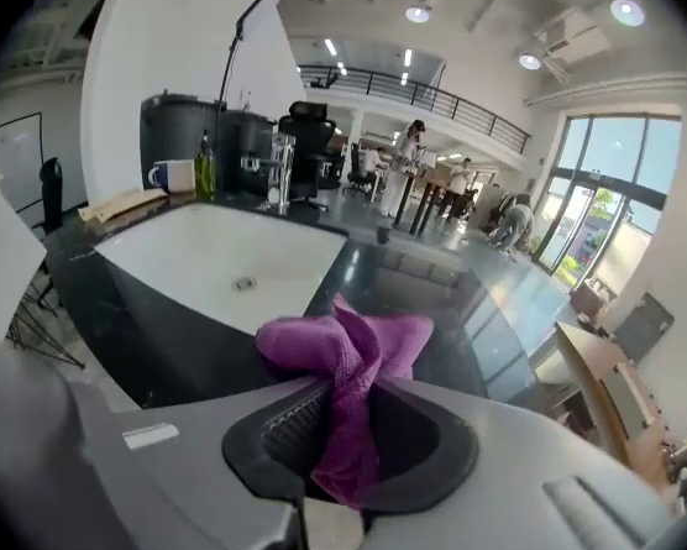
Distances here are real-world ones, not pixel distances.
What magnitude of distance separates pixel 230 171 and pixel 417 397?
2097 millimetres

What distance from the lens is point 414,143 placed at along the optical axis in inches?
86.24

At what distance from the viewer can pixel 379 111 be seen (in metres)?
3.96

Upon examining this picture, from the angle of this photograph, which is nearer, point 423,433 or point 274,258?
point 423,433

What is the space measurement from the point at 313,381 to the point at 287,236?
31.3cm

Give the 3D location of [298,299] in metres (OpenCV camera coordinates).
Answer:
(-0.056, 0.030, 0.226)

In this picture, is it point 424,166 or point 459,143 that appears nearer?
point 424,166

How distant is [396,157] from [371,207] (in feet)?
3.51

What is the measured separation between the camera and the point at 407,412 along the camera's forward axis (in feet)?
0.23

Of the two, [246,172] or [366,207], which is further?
[366,207]

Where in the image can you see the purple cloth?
(347, 341)

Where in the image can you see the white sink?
[203, 250]

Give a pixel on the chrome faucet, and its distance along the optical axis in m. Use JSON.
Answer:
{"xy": [282, 171], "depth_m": 0.400}

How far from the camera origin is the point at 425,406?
0.216 ft

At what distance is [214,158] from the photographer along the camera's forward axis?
1.394ft

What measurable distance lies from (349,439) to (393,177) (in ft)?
9.84

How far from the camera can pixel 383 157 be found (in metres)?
3.65

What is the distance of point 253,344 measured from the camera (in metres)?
0.14

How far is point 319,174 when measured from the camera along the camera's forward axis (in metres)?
1.31

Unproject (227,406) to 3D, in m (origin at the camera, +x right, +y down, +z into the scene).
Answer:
(-0.049, 0.054, 0.060)
